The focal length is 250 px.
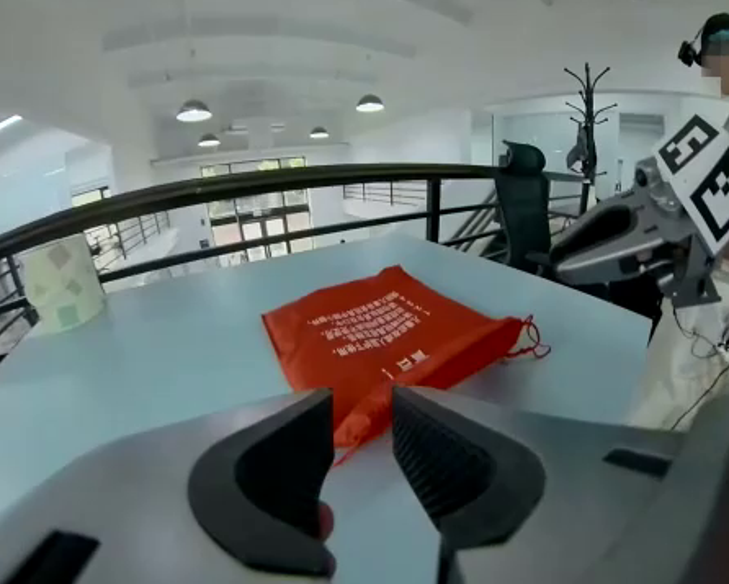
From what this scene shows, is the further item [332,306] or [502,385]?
[332,306]

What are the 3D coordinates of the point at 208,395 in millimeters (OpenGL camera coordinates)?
(-182, -125, -255)

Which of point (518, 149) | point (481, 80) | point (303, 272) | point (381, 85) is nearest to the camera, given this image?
point (303, 272)

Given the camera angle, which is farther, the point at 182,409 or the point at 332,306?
the point at 332,306

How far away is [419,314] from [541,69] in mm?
4440

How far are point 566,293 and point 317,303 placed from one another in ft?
1.593

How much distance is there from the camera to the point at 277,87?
391.8cm

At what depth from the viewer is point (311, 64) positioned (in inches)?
137.66

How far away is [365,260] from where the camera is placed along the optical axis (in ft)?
2.118

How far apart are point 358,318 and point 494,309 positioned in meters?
0.233

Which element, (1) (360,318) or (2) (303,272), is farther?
(2) (303,272)

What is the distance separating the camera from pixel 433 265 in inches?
23.58

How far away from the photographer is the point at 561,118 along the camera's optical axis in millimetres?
3050

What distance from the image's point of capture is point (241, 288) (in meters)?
0.517

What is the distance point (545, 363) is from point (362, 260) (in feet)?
1.563

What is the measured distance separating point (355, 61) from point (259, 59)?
6.053 feet

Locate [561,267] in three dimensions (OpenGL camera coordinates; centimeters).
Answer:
(18.2, 1.9, -19.3)

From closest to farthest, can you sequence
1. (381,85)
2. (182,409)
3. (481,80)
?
1. (182,409)
2. (481,80)
3. (381,85)

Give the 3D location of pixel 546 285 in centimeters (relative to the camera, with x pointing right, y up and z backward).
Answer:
(39.1, 0.7, -46.3)

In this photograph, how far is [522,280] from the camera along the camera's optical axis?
19.43 inches

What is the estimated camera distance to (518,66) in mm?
2447

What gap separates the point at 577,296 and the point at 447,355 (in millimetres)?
385

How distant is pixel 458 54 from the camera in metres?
2.961
